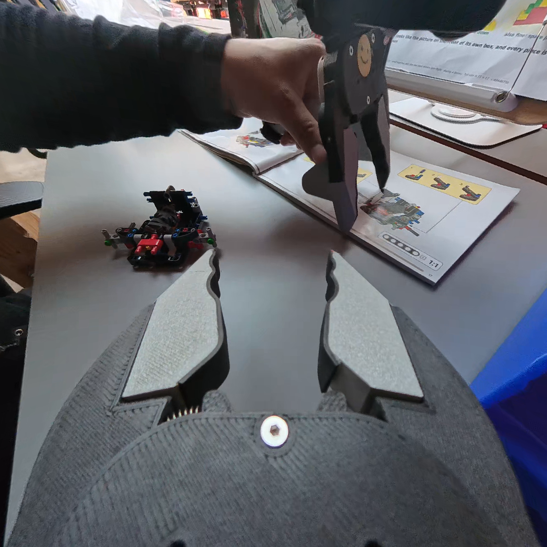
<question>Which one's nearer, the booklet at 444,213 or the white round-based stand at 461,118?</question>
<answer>The closer one is the booklet.</answer>
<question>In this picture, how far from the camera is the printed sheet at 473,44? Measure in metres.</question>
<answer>0.306 metres, roughly.</answer>
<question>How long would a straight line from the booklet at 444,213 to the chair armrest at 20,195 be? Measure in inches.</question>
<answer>Roughly 24.1 inches.</answer>
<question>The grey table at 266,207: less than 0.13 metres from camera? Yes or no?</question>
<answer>No.</answer>
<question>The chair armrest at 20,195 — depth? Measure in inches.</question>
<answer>I'd estimate 14.5 inches.</answer>
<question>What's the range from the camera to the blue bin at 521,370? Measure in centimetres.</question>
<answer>Estimated at 8.4 centimetres.</answer>
